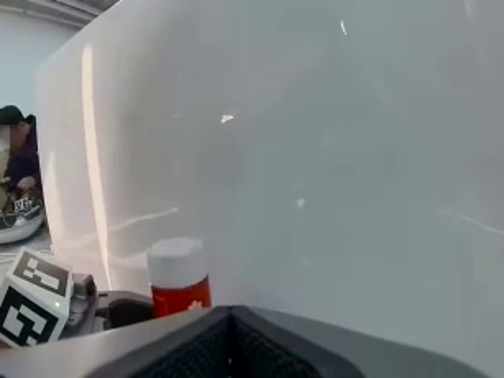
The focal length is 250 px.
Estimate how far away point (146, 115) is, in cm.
39.2
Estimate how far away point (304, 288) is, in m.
0.30
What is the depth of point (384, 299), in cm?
25.8
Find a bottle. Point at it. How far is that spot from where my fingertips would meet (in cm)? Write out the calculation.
Where the fingertips would meet: pixel (214, 301), depth: about 10.7 cm
Bottle: pixel (179, 275), depth: about 22.2 cm
Forward = object depth - fingertip depth = 22.2 - 10.7 = 11.5 cm
Right of the fingertips: about -4.0 cm
Down from the fingertips: about 3.2 cm
Total distance = sqrt(forward^2 + right^2 + down^2) = sqrt(11.5^2 + (-4.0)^2 + 3.2^2) = 12.6 cm
